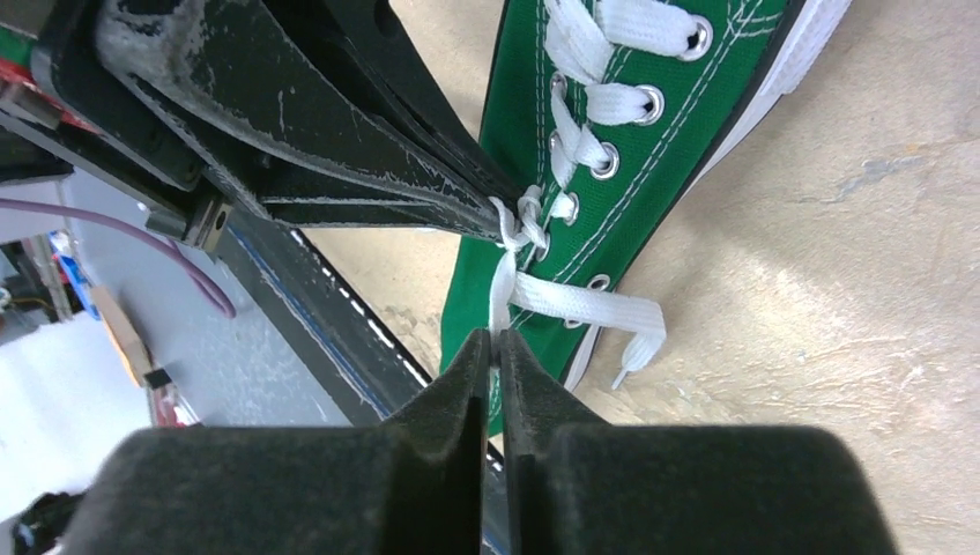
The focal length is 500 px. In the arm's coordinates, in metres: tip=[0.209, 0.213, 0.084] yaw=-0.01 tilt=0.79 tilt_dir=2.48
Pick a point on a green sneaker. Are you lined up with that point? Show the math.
Green sneaker: at (638, 83)
Where the gripper would land if lowered vertically: (519, 320)
Error right in the image ≈ 0.026 m
Error up in the image ≈ 0.070 m
Image right, in the arm's axes = (cos(yaw), sin(yaw)) = (cos(-0.01), sin(-0.01)) = (1.000, -0.010)
Image up, in the arm's axes = (-sin(yaw), cos(yaw)) = (0.010, 1.000)
Move = error right × image right + error up × image up = 0.026 × (1.000, -0.010) + 0.070 × (0.010, 1.000) = (0.027, 0.070) m
Goal = tip + move = (0.209, 0.213) + (0.027, 0.070) = (0.236, 0.283) m
Length of the move = √(0.027² + 0.070²) = 0.075 m
Lined up (within 0.02 m)? 0.075 ≥ 0.02, so no
